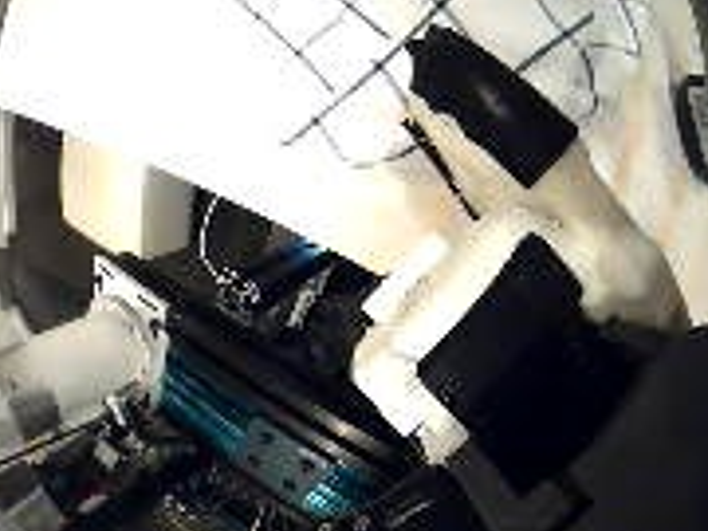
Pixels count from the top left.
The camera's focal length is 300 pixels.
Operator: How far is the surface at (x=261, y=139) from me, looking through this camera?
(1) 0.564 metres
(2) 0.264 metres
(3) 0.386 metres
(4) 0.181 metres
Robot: (2)
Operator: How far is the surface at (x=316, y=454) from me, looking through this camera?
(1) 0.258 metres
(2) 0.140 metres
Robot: (1)
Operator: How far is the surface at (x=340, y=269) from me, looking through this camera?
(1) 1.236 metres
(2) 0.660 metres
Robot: (2)
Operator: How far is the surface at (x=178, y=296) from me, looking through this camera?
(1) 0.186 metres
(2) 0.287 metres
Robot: (2)
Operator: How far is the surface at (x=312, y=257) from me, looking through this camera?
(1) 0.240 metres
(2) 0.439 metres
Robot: (2)
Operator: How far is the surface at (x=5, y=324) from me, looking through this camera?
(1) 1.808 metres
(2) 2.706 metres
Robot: (1)
